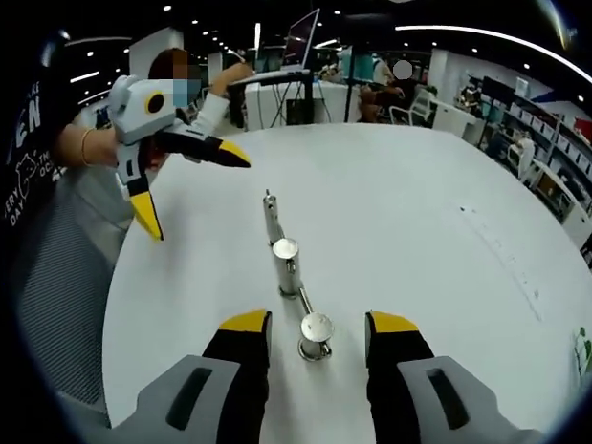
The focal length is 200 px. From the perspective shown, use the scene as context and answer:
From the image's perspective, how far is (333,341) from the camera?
152mm

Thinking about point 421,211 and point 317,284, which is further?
point 421,211

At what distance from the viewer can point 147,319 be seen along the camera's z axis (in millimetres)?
158

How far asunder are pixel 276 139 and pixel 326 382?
1.648 ft

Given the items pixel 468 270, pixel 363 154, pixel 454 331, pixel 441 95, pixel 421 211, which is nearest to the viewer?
pixel 454 331

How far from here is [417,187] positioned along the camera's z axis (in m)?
0.323

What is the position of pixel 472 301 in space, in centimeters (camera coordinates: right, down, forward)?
(20.7, 9.4, 15.5)

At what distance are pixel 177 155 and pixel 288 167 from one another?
0.346 m

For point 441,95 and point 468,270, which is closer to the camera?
point 468,270

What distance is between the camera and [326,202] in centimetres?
29.2

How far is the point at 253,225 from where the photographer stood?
0.261m

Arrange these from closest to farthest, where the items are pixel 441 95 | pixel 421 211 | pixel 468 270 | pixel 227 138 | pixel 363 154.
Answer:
pixel 468 270, pixel 421 211, pixel 363 154, pixel 227 138, pixel 441 95

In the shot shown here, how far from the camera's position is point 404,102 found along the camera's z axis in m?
1.833

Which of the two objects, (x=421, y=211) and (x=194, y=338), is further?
(x=421, y=211)

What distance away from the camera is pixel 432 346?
132 millimetres

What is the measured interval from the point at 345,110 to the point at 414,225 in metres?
1.776

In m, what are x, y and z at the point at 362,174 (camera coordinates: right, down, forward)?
(0.123, -0.089, 0.353)

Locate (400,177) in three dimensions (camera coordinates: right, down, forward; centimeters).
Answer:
(20.1, -8.8, 34.8)

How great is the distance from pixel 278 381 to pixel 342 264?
0.451 feet

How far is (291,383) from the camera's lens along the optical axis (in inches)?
4.94

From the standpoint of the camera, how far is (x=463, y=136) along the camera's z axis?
2387mm

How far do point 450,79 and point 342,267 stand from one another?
19.850 ft

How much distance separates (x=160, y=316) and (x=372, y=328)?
20.7cm
